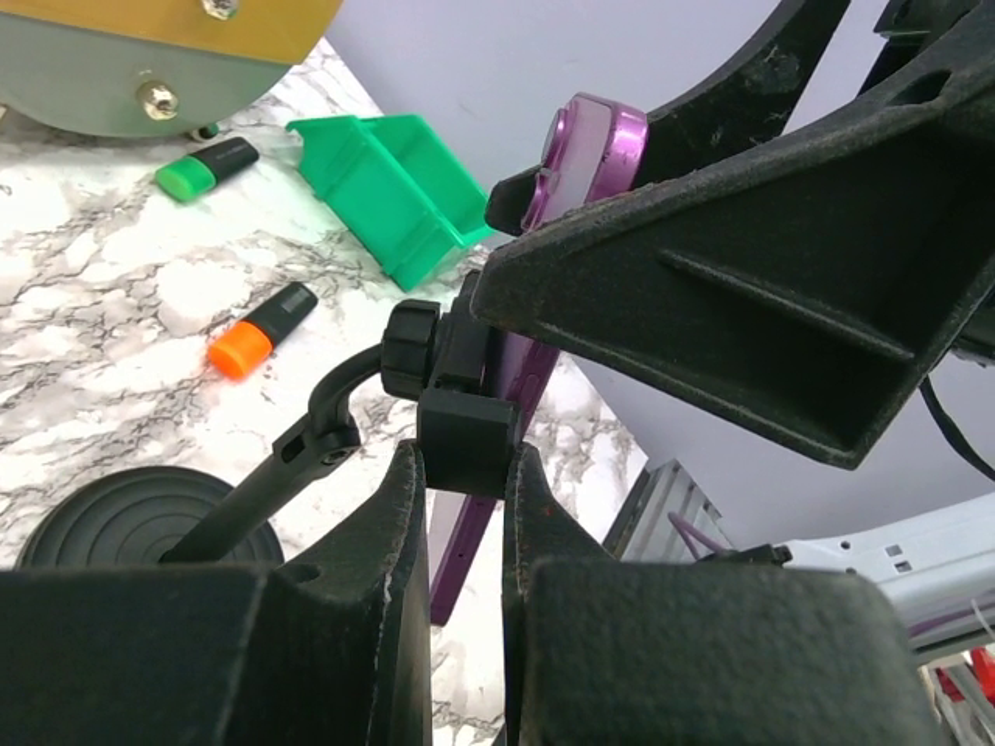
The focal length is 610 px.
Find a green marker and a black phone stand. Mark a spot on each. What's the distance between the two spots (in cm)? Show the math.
Green marker: pixel (207, 170), depth ≈ 43.1 cm
Black phone stand: pixel (335, 428), depth ≈ 18.8 cm
Difference across the image ≈ 22.9 cm
Depth difference = 43.1 - 18.8 = 24.3 cm
Total distance = sqrt(difference across the image^2 + depth difference^2) = sqrt(22.9^2 + 24.3^2) = 33.4 cm
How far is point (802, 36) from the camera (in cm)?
16.9
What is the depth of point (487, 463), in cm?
14.3
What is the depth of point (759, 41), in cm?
17.7
